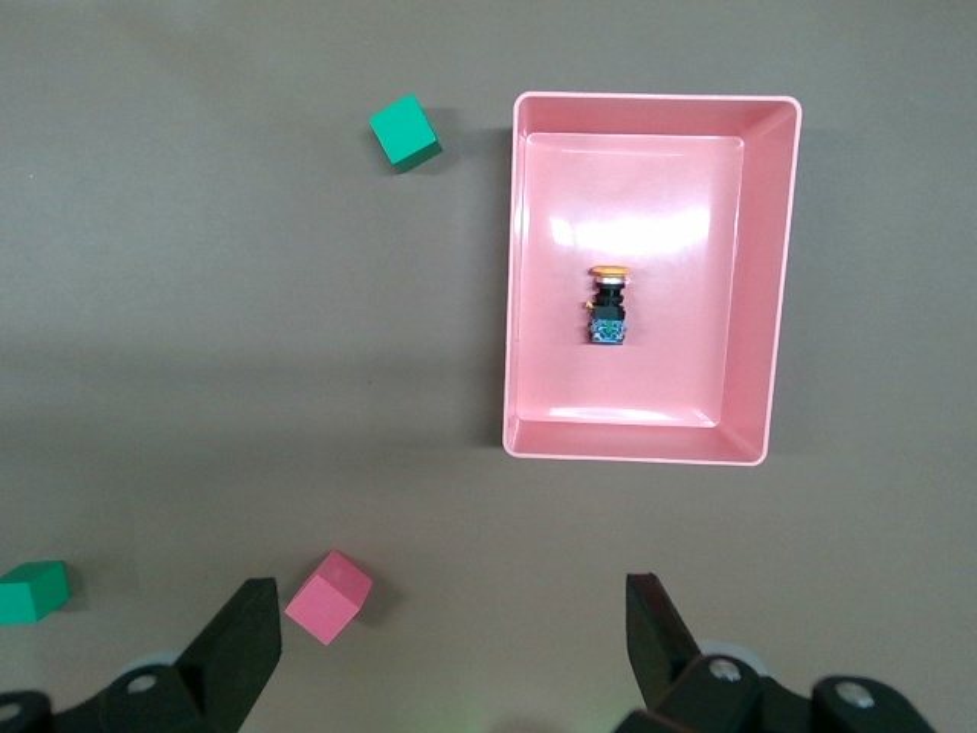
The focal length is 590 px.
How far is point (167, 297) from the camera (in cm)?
63.8
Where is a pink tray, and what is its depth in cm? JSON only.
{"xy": [666, 187], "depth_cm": 59.0}
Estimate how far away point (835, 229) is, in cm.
58.7
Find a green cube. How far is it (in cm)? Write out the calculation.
Position in the image: (402, 125)
Edges: (382, 147), (427, 122)
Size in pixels = √((427 - 382)² + (147 - 122)²) = 51 px
Actual size ≈ 4.9 cm
Depth = focal length · actual size / size in pixels = 590 · 4.9 / 51 = 56.7 cm
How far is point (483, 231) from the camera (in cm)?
60.8
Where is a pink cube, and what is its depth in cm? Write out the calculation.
Position in the image: (327, 602)
Edges: (307, 579), (353, 616)
Size in pixels = √((353 - 307)² + (616 - 579)²) = 59 px
Actual size ≈ 6.3 cm
Depth = focal length · actual size / size in pixels = 590 · 6.3 / 59 = 63.0 cm
